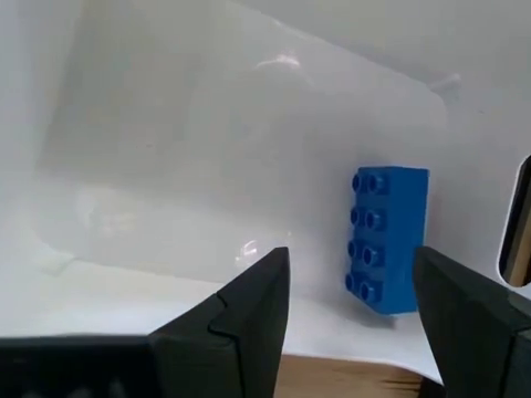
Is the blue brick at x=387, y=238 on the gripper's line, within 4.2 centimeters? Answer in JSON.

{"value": true}

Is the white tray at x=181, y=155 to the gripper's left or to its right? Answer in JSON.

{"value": "left"}

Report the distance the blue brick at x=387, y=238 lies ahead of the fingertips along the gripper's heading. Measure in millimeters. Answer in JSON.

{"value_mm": 50}

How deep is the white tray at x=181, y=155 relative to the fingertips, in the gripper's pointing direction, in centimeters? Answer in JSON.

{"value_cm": 6.2}

